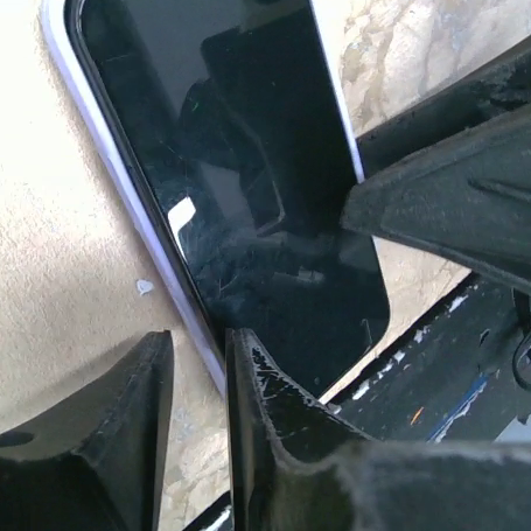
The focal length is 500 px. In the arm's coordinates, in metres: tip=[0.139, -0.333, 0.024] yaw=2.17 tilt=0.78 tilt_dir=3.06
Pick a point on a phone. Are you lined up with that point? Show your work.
Phone: at (187, 47)
Where the gripper would land if it went straight down: (185, 330)
Error right in the image ≈ -0.002 m
Error up in the image ≈ 0.081 m
Image right, in the arm's axes = (cos(yaw), sin(yaw)) = (cos(2.17), sin(2.17)) = (-0.564, 0.826)
Image up, in the arm's axes = (-sin(yaw), cos(yaw)) = (-0.826, -0.564)
Move = error right * image right + error up * image up = -0.002 * (-0.564, 0.826) + 0.081 * (-0.826, -0.564) = (-0.066, -0.047) m
Goal = tip + move = (0.139, -0.333) + (-0.066, -0.047) = (0.073, -0.380) m
Distance to move = sqrt((-0.066)^2 + (-0.047)^2) = 0.081 m
Lined up (within 0.02 m)? 0.081 >= 0.02, so no
